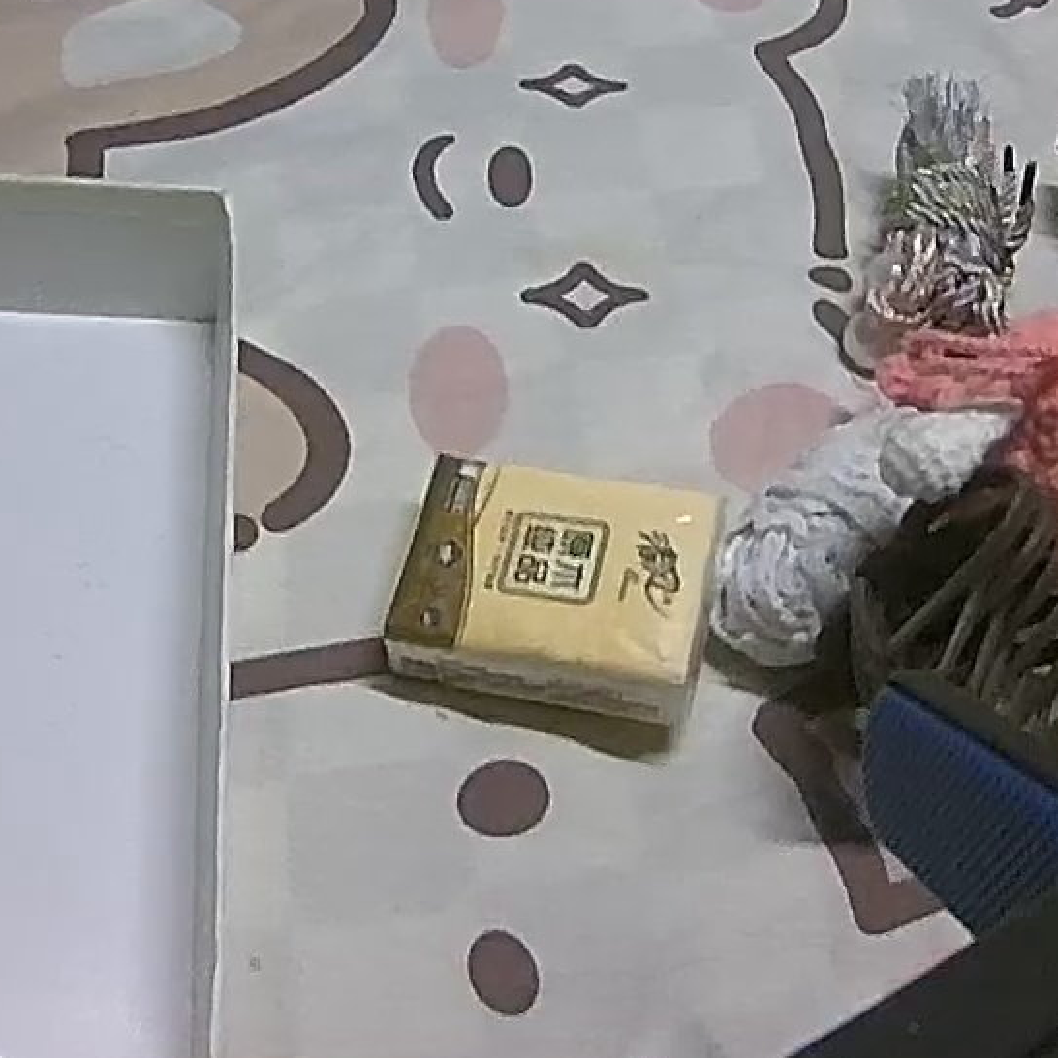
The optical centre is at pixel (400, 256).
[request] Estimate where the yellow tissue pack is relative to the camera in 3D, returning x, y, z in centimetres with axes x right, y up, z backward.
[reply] (4.2, -5.2, -33.4)
